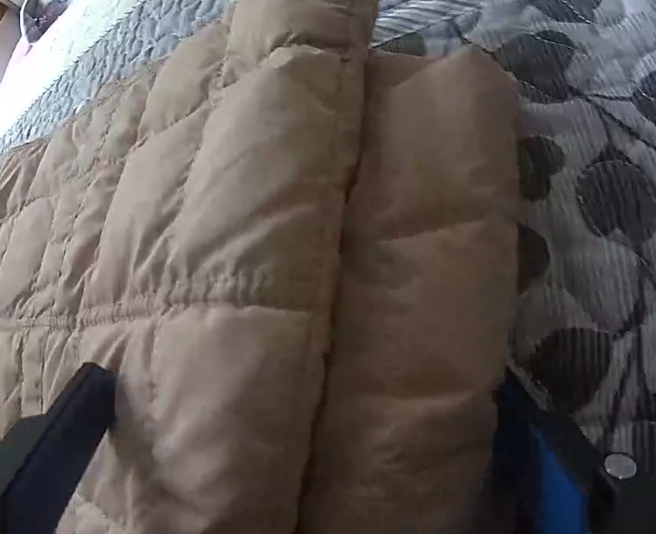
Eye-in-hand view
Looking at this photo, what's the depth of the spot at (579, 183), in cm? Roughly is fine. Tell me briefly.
Maybe 11 cm.
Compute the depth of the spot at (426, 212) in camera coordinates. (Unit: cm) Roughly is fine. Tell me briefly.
10 cm, roughly.
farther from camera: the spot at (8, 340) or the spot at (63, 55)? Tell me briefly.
Looks like the spot at (63, 55).
